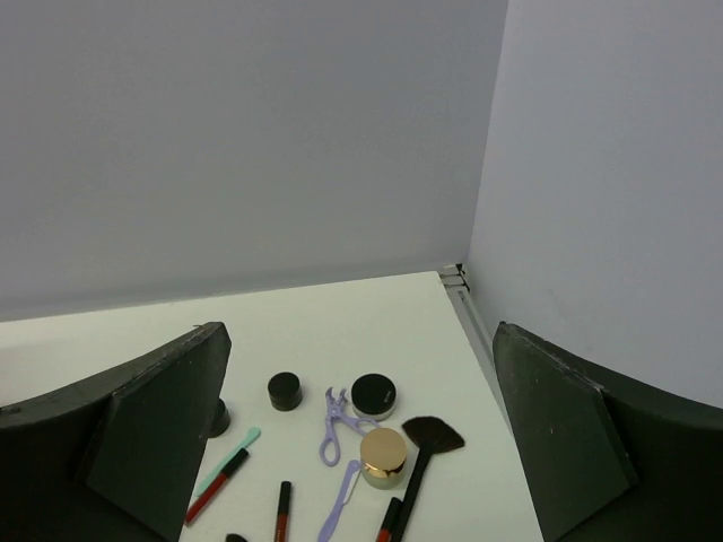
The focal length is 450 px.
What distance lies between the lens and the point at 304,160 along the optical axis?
69.9cm

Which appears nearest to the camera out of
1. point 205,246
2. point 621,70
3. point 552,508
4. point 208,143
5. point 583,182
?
point 552,508

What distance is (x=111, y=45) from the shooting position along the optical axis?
0.561 meters

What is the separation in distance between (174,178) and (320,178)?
0.743ft

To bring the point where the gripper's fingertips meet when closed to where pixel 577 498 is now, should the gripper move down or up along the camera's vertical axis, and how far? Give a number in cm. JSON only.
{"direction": "down", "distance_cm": 2.6}

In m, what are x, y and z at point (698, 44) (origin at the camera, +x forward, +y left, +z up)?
(0.333, -0.258, 0.170)

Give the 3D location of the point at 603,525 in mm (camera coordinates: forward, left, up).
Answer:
(81, -45, -47)

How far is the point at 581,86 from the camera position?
47.0 cm

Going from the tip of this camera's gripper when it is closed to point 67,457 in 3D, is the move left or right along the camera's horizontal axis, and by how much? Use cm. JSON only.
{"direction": "left", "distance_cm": 4.6}

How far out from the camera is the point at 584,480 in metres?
0.087

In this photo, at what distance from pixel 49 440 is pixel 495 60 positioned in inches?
27.80

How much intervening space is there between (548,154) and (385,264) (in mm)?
385

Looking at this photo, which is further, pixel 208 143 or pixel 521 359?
pixel 208 143

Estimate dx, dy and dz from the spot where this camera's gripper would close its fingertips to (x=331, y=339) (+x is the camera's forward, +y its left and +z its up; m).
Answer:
(0.573, 0.042, -0.092)

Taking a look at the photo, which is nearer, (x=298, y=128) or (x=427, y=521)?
(x=427, y=521)

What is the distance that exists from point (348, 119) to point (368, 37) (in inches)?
4.52

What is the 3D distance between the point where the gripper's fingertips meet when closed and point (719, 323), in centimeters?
34.2

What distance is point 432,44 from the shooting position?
0.614 m

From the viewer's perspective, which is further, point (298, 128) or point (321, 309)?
point (321, 309)

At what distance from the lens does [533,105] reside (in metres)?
0.567

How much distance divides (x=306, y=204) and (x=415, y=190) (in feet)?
0.612

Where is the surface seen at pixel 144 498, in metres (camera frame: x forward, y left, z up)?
(0.094, 0.046, -0.049)

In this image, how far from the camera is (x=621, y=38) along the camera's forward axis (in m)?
0.407

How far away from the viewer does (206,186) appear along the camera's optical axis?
2.309 feet

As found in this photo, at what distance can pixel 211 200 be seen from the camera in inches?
28.34

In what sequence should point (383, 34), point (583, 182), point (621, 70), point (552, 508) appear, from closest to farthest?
1. point (552, 508)
2. point (621, 70)
3. point (583, 182)
4. point (383, 34)

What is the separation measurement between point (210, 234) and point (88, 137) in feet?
0.746
